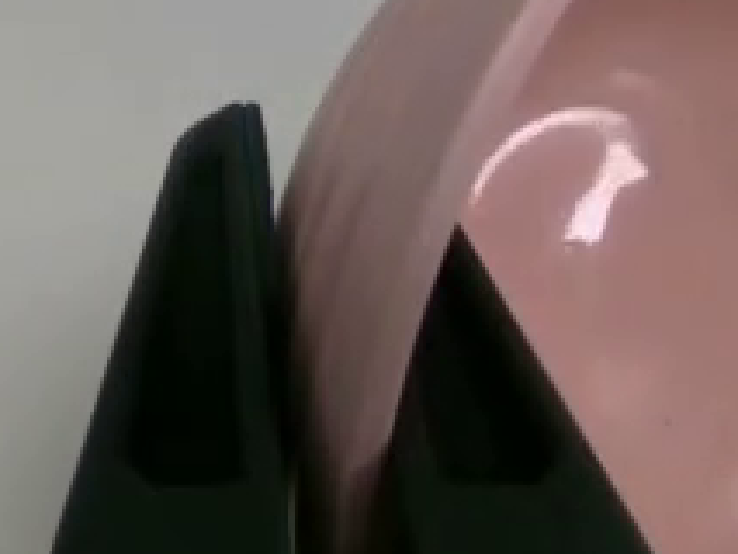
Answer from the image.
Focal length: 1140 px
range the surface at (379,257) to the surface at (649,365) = 9.5 cm
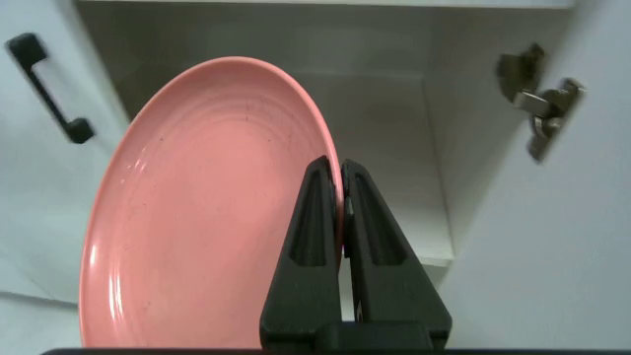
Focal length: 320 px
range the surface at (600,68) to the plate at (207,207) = 21.4 cm
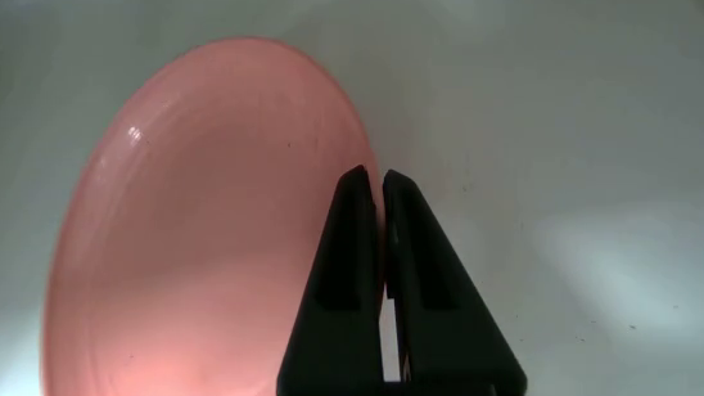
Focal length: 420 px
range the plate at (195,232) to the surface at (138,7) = 23.8 cm
